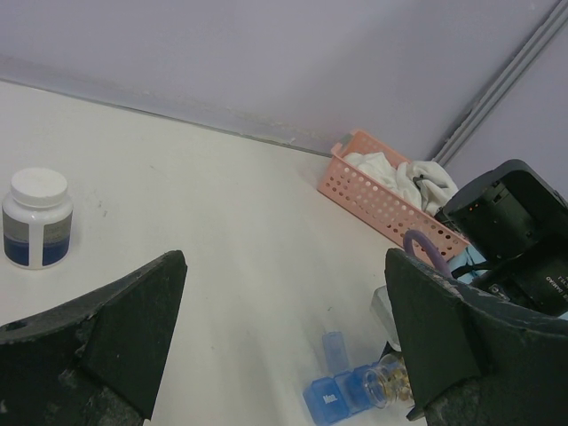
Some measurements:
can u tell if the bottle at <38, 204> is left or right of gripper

My answer: left.

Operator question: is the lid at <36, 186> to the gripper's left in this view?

yes

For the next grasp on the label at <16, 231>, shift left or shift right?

Left, that's it.

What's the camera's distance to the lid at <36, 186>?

The camera is 0.282 m from the lid at <36, 186>.

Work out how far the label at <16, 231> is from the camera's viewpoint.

0.287 m from the camera.

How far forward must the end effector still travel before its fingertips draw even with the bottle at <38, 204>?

Around 0.105 m to go.

